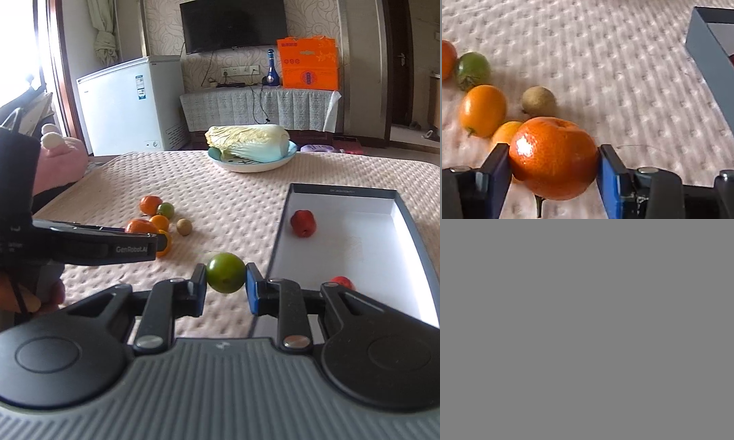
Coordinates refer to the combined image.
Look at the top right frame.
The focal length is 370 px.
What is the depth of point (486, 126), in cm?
22.6
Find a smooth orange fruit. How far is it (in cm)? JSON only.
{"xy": [481, 110], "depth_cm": 22.6}
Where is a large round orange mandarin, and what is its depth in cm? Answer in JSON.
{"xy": [553, 157], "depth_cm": 13.0}
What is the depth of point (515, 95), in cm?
27.2
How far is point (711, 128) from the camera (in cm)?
25.5
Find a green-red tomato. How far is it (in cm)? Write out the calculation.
Location: (473, 70)
Opposite edges: (455, 76), (489, 65)
Size in the image = sqrt((489 - 455)^2 + (76 - 65)^2) = 36 px
True size: about 2.7 cm
Depth = focal length * true size / size in the image = 370 * 2.7 / 36 = 27.8 cm
